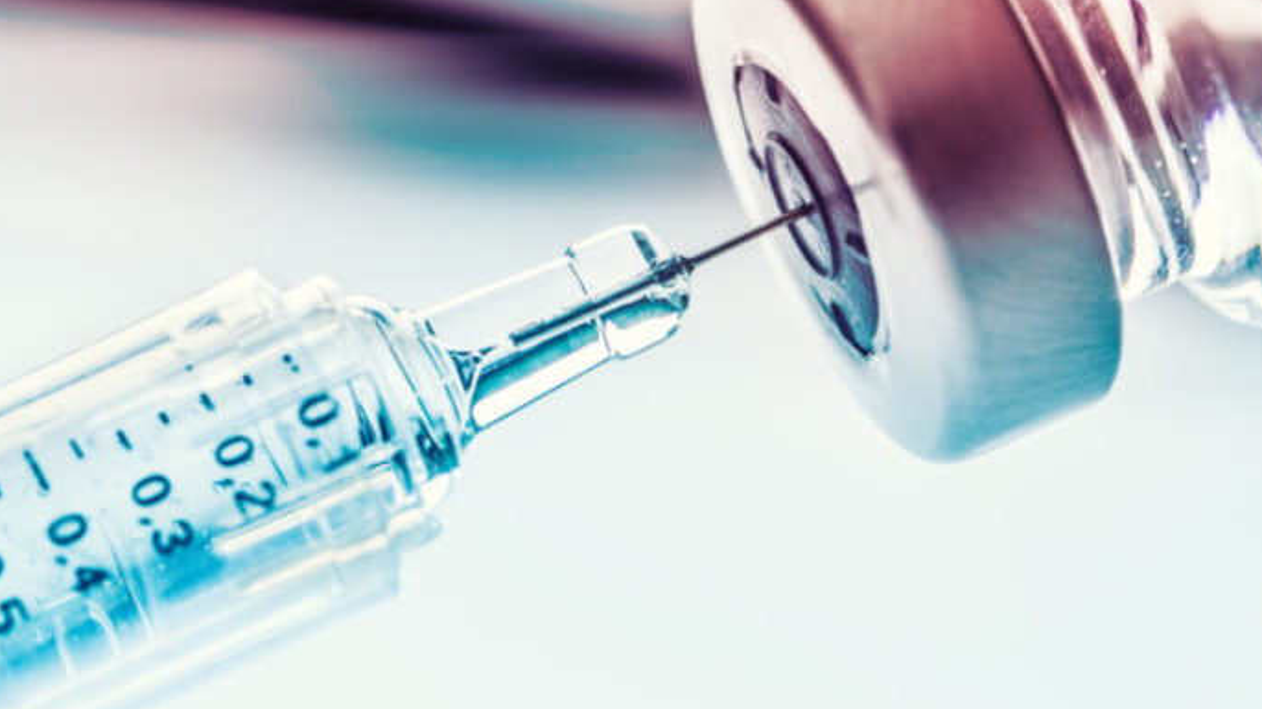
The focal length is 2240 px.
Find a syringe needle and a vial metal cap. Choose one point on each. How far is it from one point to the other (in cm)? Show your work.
Syringe needle: pixel (572, 315), depth ≈ 8.2 cm
Vial metal cap: pixel (907, 159), depth ≈ 7.2 cm
Gap across the image ≈ 1.2 cm
Depth gap = 8.2 - 7.2 = 1.0 cm
Distance = √(gap across the image² + depth gap²) = √(1.2² + 1.0²) = 1.6 cm
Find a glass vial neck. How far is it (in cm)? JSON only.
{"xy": [1102, 70], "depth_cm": 8.0}
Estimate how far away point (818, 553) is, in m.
0.095
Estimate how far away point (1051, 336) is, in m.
0.075
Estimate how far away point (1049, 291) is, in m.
0.074
